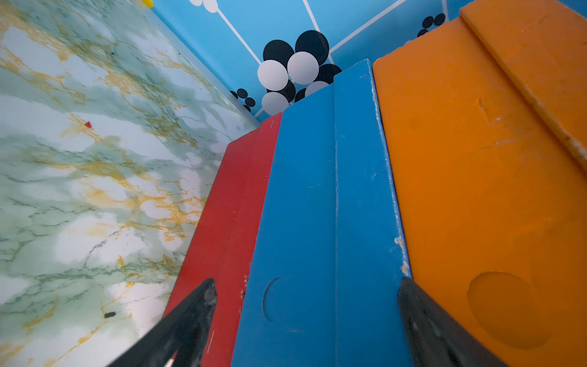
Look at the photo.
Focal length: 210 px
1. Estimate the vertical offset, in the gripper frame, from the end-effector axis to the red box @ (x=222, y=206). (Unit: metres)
The gripper's vertical error to the red box @ (x=222, y=206), expressed in its own frame, is 0.064m down.
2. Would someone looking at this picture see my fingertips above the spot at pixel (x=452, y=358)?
Yes.
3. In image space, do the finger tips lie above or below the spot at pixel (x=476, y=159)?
In the 2D image, the finger tips are below the spot at pixel (x=476, y=159).
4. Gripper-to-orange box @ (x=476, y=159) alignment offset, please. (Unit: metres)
To aim the arm at the orange box @ (x=476, y=159), jog it 0.101m to the right and 0.040m up.
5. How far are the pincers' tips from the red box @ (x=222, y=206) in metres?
The gap between the jaw tips and the red box @ (x=222, y=206) is about 0.191m.
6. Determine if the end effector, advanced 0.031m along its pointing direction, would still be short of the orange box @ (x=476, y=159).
yes
